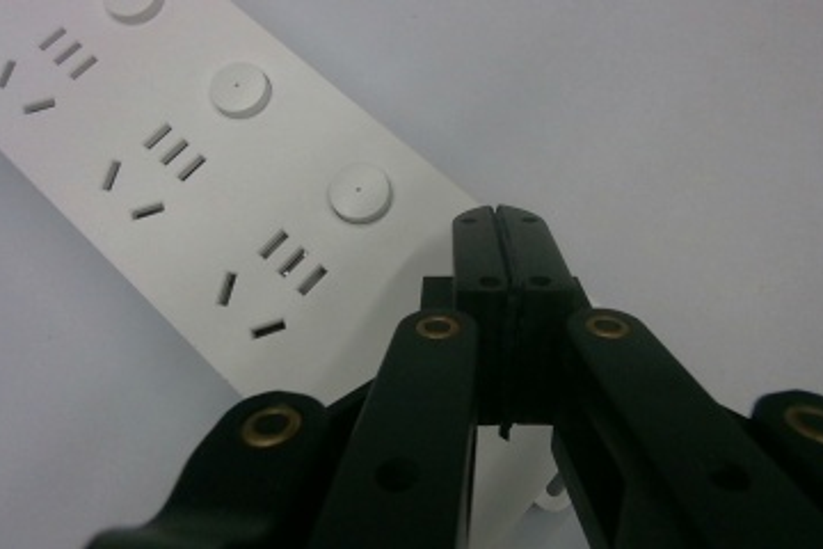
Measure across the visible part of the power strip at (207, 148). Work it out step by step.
True size: about 6.7 cm
Edges: (115, 264), (287, 50)
Size in pixels = sqrt((287 - 115)^2 + (264 - 50)^2) = 275 px
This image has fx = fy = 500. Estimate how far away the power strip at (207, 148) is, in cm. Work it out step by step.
Depth = focal length * true size / size in pixels = 500 * 6.7 / 275 = 12.2 cm
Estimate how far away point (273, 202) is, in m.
0.12
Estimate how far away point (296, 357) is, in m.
0.11
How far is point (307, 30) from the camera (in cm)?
16.5
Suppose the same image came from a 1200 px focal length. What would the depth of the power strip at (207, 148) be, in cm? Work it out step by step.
Depth = focal length * true size / size in pixels = 1200 * 6.7 / 275 = 29.2 cm
